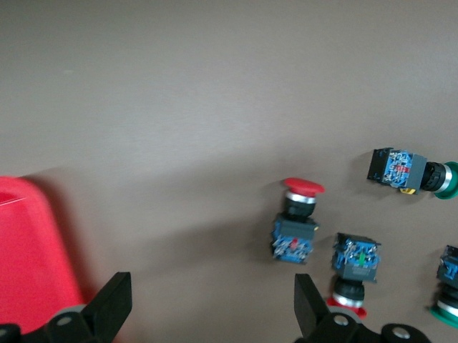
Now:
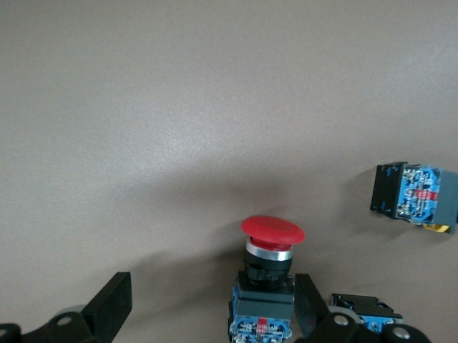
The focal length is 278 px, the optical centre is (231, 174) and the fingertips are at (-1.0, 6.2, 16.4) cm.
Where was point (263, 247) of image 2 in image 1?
[298, 195]
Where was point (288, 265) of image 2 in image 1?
[313, 207]
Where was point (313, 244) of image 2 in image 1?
[327, 200]
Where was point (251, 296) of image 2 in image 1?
[289, 224]
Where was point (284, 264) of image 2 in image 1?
[311, 206]
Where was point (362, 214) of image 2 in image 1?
[361, 180]
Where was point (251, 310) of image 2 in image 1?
[289, 232]
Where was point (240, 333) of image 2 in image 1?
[281, 247]
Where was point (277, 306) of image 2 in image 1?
[304, 231]
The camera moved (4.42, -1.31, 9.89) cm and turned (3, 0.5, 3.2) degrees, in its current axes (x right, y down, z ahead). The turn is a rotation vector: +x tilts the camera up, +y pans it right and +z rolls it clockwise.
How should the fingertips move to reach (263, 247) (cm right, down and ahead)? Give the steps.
Same point in image 1: (298, 195)
Lens distortion: small
With the camera's turn undone = (298, 195) rotated by (-3, -0.5, -3.2) degrees = (297, 206)
Parallax in y = 206 - 247 = -41 px
Pixels from centre = 206 - 174 = 32 px
Depth = (focal length · move down - pixels from centre · move ahead) / parallax = (278 · (-1.31) - 32 · 9.89) / (-41) = (-364.18 - 316.48) / (-41) = -680.66 / (-41) = 16.6 cm
Right of the camera = (x - centre x) · depth / focal length = (263 - 231) · 16.6 / 278 = 1.9 cm
Down from the camera = (y - centre y) · depth / focal length = (247 - 174) · 16.6 / 278 = 4.4 cm
Offset = (right, down, depth) - fingertips = (1.9, 4.4, 16.6) - (-1.0, 6.2, 16.4) = (2.9, -1.8, 0.2) cm
If I closed now, would that point be between the fingertips? maybe
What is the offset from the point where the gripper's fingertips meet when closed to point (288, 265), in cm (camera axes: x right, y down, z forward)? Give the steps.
Same point in image 1: (313, 207)
Lens distortion: small
With the camera's turn undone = (313, 207) rotated by (-3, -0.5, -3.2) degrees = (313, 217)
Parallax in y = 217 - 265 = -48 px
Pixels from centre = 217 - 174 = 43 px
Depth = (focal length · move down - pixels from centre · move ahead) / parallax = (278 · (-1.31) - 43 · 9.89) / (-48) = (-364.18 - 425.27) / (-48) = -789.45 / (-48) = 16.4 cm
Right of the camera = (x - centre x) · depth / focal length = (288 - 231) · 16.4 / 278 = 3.4 cm
Down from the camera = (y - centre y) · depth / focal length = (265 - 174) · 16.4 / 278 = 5.4 cm
Offset = (right, down, depth) - fingertips = (3.4, 5.4, 16.4) - (-1.0, 6.2, 16.4) = (4.4, -0.8, 0.0) cm
If I closed now, would that point be between the fingertips? maybe
